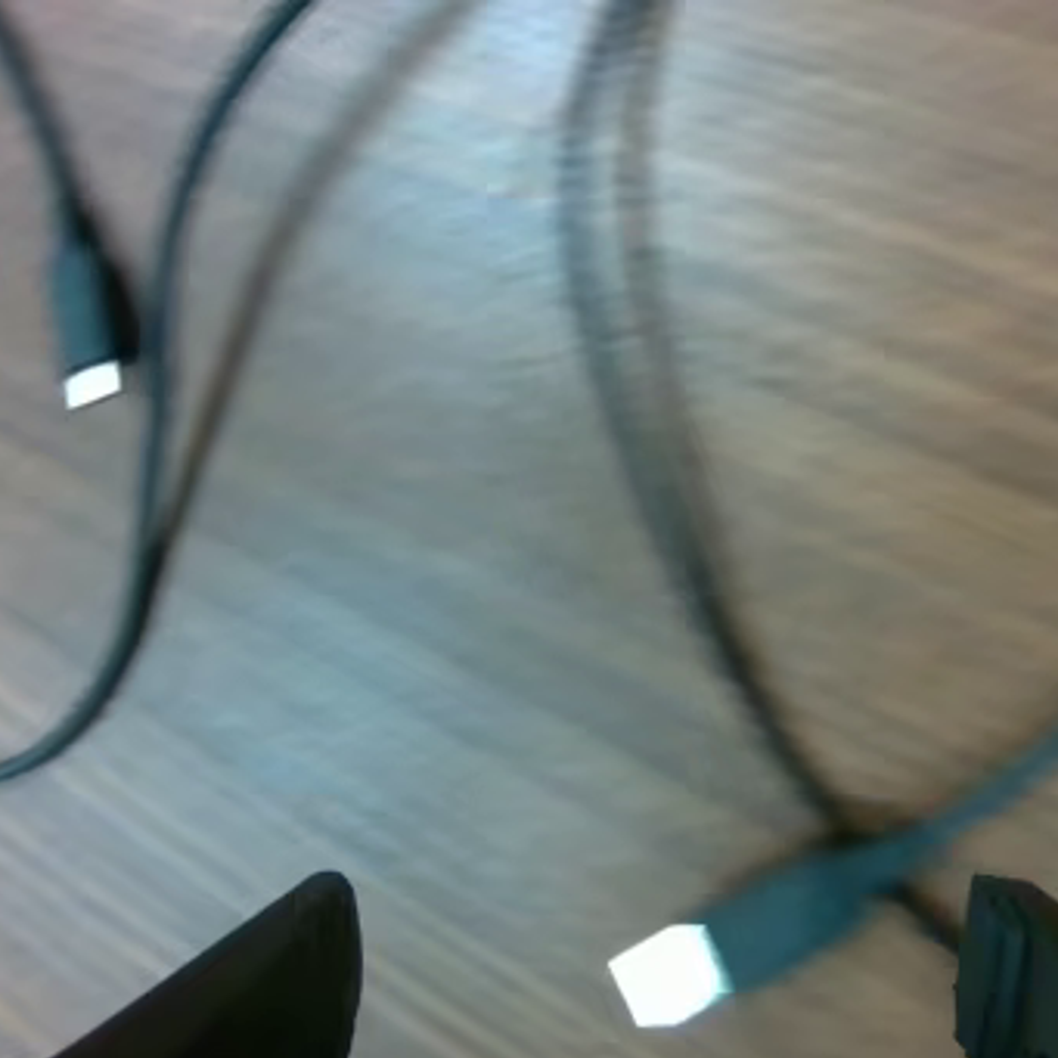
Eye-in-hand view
### If the white-tipped plug seen at (668, 972) and the small plug seen at (88, 293) were both pushed rightward across the camera's view, which of the small plug seen at (88, 293) or the white-tipped plug seen at (668, 972) would be in the lead? Format: JSON
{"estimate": "the white-tipped plug"}

### If the white-tipped plug seen at (668, 972) and the small plug seen at (88, 293) traded places, would the white-tipped plug seen at (668, 972) end up to the right or left of the small plug seen at (88, 293)? Format: JSON
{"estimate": "left"}

